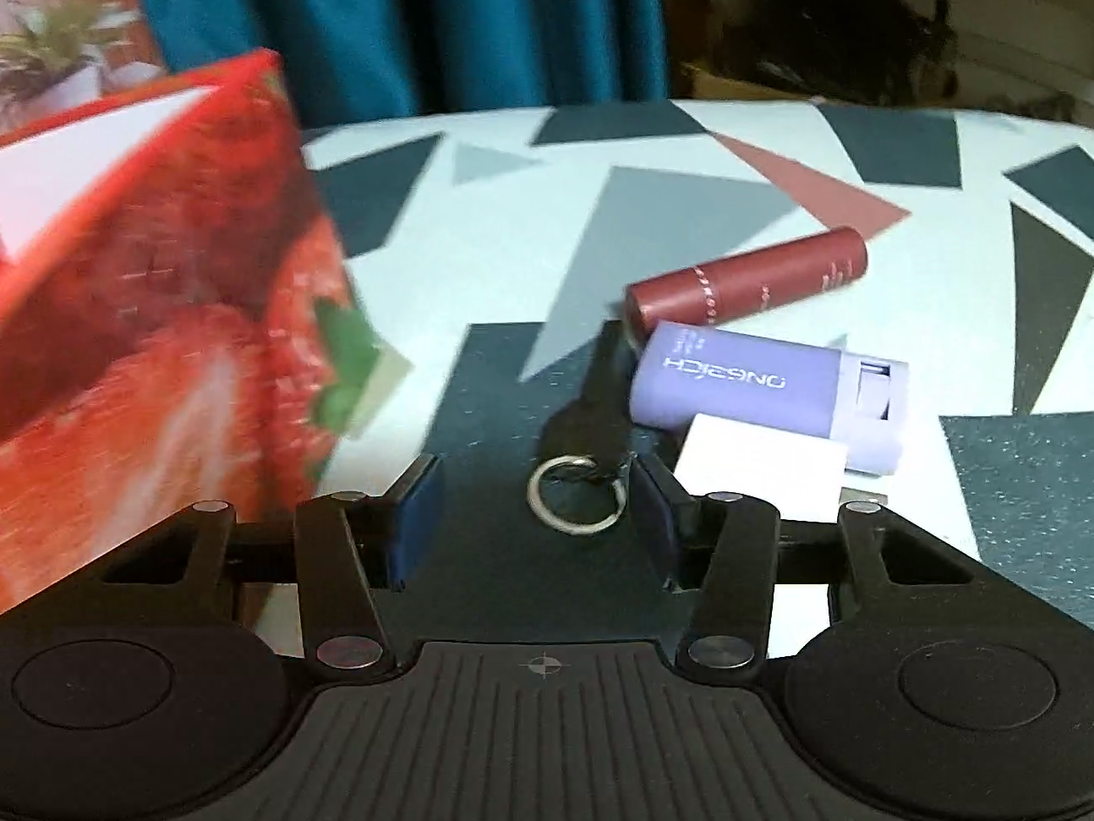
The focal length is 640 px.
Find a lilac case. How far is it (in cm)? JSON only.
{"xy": [770, 392], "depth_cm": 18.0}
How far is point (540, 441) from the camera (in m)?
0.208
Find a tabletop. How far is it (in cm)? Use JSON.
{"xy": [1032, 489], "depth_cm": 15.7}
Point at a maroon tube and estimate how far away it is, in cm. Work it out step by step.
Position in the image: (745, 287)
Edges: (736, 255), (753, 315)
Size in pixels = sqrt((753 - 736)**2 + (315 - 255)**2) = 62 px
True size ~ 2.3 cm
Distance = focal length * true size / size in pixels = 640 * 2.3 / 62 = 23.7 cm
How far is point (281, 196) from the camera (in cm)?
18.0
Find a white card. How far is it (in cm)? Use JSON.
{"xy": [762, 477], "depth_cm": 15.6}
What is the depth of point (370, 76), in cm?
44.7
